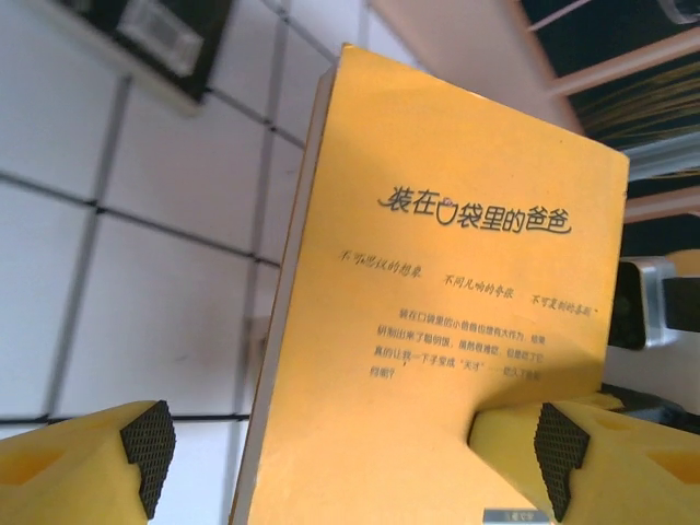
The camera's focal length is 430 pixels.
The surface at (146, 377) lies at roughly 22.0 centimetres from the camera.
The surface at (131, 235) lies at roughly 22.4 centimetres from the camera.
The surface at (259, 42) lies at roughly 31.5 centimetres from the camera.
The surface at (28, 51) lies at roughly 19.8 centimetres from the camera.
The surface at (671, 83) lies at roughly 58.7 centimetres from the camera.
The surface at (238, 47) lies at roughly 29.8 centimetres from the camera.
